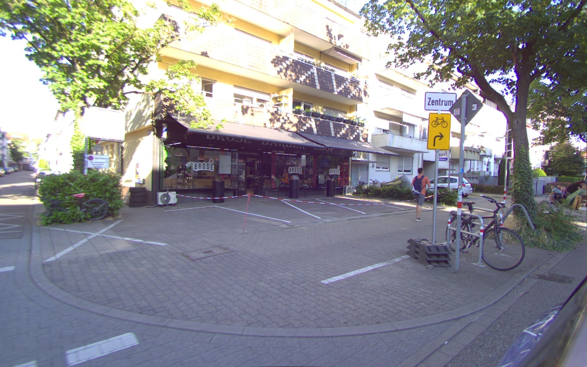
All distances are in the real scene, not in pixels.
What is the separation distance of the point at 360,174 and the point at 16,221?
1871 centimetres

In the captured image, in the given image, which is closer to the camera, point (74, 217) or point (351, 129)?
point (74, 217)

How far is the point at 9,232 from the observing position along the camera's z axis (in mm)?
7147

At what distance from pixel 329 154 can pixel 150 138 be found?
12.7 meters

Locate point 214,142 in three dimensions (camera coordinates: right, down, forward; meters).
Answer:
(-3.51, -1.67, 14.12)

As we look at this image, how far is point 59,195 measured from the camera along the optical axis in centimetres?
853

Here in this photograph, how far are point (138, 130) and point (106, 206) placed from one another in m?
6.31

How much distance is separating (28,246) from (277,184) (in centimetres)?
1235

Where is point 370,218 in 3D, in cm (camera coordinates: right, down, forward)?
(267, 122, 1007)

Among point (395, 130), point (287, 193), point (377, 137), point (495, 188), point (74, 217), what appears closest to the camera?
point (74, 217)

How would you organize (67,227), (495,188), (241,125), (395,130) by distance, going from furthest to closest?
1. (495,188)
2. (395,130)
3. (241,125)
4. (67,227)

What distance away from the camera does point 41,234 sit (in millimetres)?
6910

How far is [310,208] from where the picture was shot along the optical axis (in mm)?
12189

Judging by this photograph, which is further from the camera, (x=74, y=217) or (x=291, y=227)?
(x=74, y=217)

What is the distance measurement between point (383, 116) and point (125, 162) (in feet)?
59.7

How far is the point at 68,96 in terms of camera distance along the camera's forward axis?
10.4m

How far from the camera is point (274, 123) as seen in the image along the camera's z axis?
49.4 ft

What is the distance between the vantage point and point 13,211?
11.3 meters

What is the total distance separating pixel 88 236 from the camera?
6597 millimetres

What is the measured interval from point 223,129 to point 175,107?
71.9 inches

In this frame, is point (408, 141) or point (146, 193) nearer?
point (146, 193)

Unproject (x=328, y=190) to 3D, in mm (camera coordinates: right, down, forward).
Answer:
(2400, 643, 18530)

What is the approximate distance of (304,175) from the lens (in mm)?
22456
